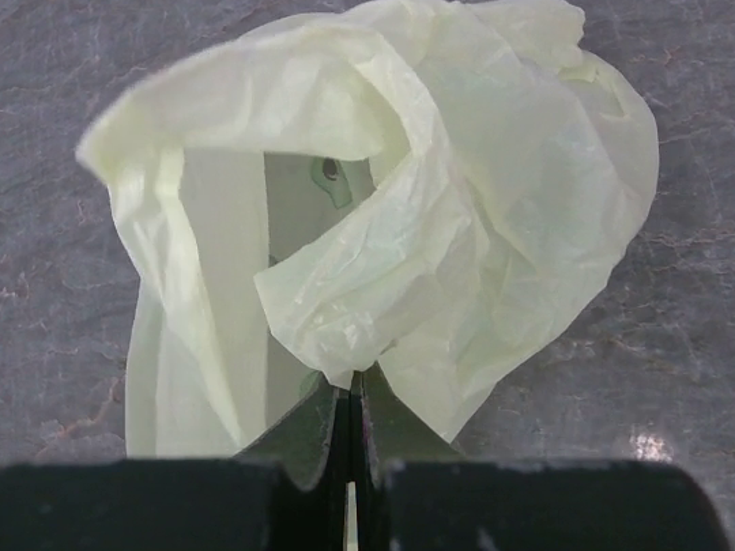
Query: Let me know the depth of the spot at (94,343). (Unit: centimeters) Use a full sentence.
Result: Along the camera's viewing axis, the spot at (94,343) is 43.6 cm out.
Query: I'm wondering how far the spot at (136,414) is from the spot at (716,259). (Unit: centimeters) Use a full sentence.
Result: The vector from the spot at (716,259) to the spot at (136,414) has a length of 40.6 cm.
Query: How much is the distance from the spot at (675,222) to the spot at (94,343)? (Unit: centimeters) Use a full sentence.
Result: The straight-line distance between the spot at (675,222) and the spot at (94,343) is 43.4 cm.
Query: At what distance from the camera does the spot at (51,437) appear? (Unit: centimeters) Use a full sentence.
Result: From the lens, the spot at (51,437) is about 43.6 cm away.
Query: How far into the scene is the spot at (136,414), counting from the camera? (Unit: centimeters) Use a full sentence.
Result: In camera coordinates, the spot at (136,414) has a depth of 40.5 cm.
